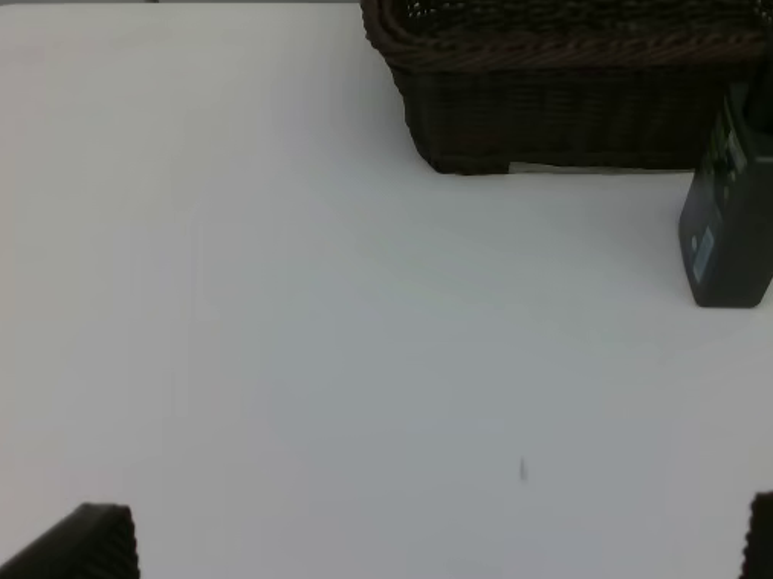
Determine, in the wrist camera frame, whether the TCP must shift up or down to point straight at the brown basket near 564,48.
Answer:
That's a move up.
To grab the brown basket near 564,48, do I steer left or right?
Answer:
Easy: right.
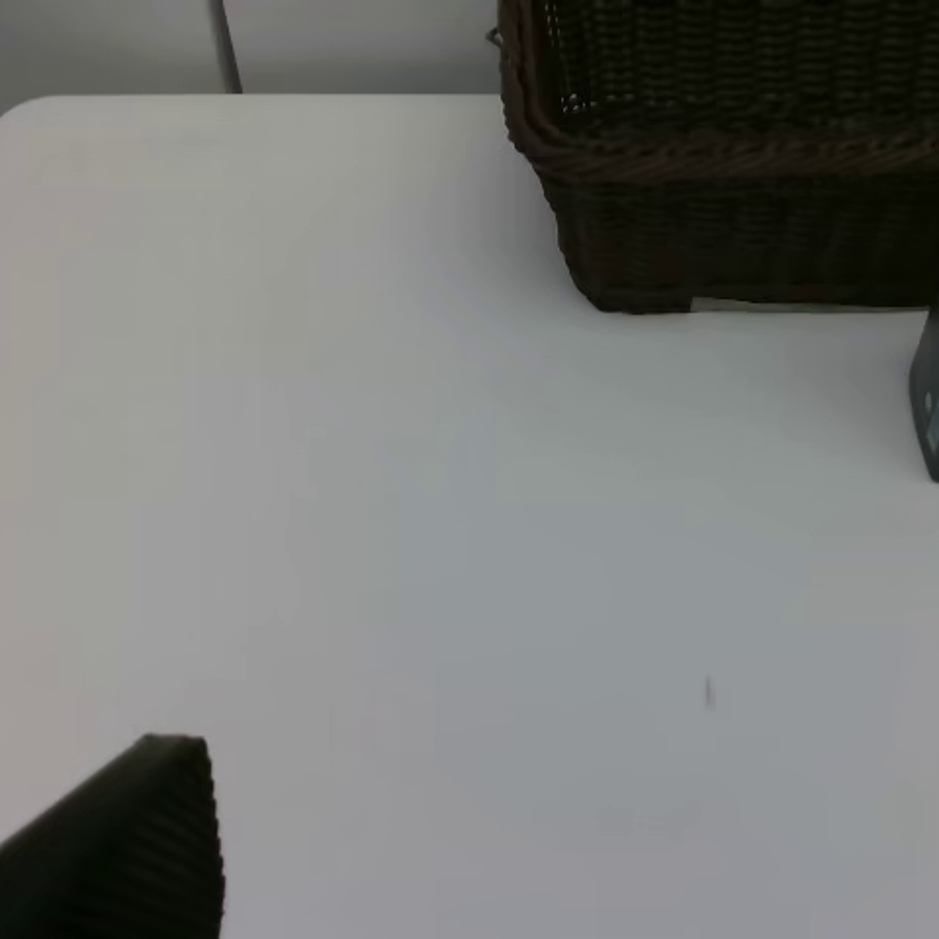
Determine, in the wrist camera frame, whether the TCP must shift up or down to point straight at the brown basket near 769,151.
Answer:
That's a move up.
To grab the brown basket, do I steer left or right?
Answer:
Easy: right.
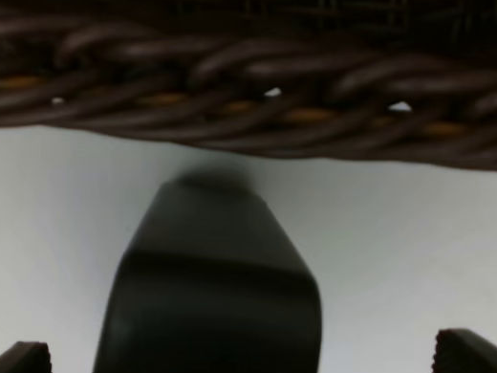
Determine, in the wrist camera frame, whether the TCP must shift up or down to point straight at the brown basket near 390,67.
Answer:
That's a move up.
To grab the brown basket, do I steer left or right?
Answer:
Easy: right.
